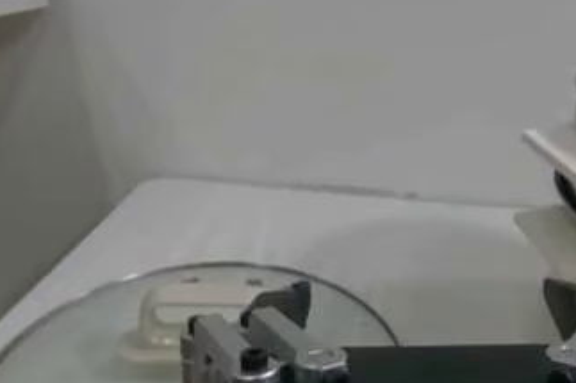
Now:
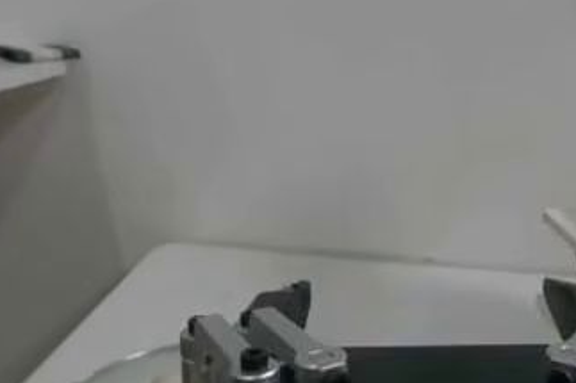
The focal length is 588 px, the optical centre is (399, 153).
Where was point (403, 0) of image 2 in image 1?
out of view
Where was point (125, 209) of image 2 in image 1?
[110, 144]
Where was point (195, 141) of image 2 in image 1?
[179, 76]
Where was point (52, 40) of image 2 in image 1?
out of view
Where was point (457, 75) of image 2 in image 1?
[441, 11]
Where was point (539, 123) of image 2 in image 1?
[521, 61]
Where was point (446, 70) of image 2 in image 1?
[431, 6]
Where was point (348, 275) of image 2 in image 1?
[333, 208]
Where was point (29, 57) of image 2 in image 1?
out of view
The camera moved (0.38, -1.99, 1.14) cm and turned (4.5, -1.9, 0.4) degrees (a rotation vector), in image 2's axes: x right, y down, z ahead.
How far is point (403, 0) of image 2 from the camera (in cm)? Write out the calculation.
In image 1: out of view, so can't triangulate
Depth by eye ≈ 62.8 cm
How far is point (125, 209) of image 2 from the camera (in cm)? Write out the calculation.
In image 1: (110, 144)
Lens distortion: small
Without the rotation = (110, 144) rotated by (-4.5, 1.9, -0.4) degrees = (133, 192)
Disparity in y = 192 - 209 = -17 px
Pixels from centre = 192 - 153 = 39 px
Depth = (focal length × move down - pixels from centre × move ahead) / disparity = (588 × (-1.99) - 39 × 1.14) / (-17) = (-1170.12 - 44.46) / (-17) = -1214.58 / (-17) = 71.4 cm
